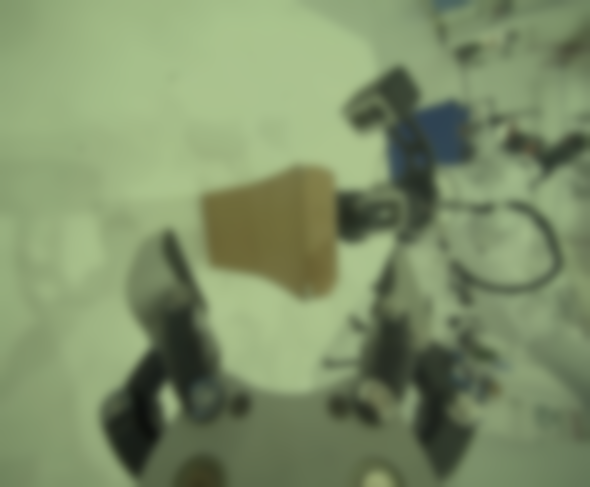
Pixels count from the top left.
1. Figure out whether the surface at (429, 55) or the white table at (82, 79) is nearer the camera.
white table at (82, 79)
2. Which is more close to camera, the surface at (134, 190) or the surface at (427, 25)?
surface at (134, 190)
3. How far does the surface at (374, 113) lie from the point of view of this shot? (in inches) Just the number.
7.9
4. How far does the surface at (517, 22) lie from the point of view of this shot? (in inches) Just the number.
163.4
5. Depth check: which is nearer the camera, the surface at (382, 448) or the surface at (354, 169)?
surface at (382, 448)
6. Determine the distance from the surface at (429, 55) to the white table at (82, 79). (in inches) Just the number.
227.7
